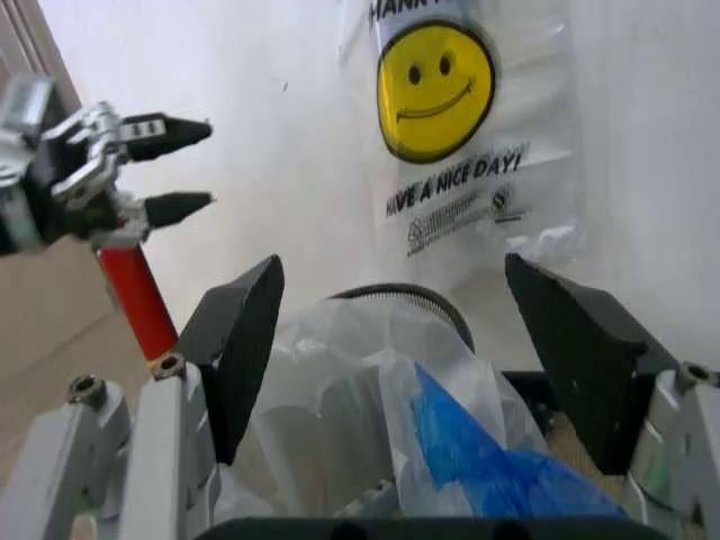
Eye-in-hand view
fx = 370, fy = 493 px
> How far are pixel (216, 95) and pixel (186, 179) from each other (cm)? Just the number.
17.2
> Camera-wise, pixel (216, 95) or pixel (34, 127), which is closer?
pixel (34, 127)
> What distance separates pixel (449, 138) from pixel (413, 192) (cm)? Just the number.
6.9
